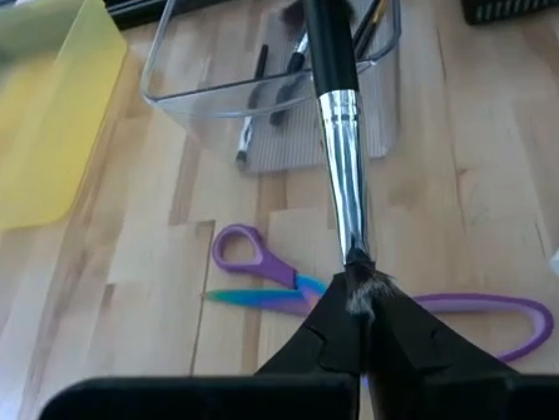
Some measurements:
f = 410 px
Question: Camera-to-silver ferrule at (339,102) range in mm?
Answer: 106 mm

Question: Next: overall length of the silver ferrule at (339,102). [mm]
Answer: 42 mm

